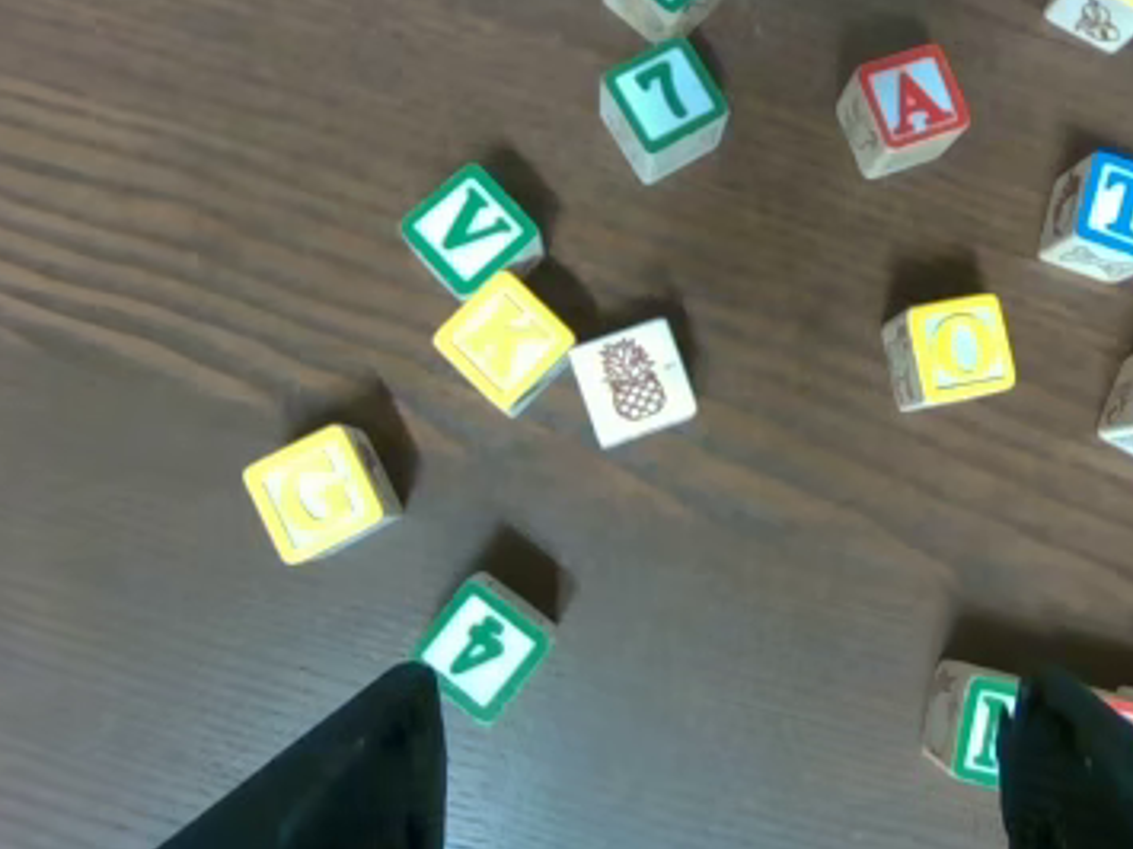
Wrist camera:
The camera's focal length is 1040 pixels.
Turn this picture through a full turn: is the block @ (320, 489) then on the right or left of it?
left
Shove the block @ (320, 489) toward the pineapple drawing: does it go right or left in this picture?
right
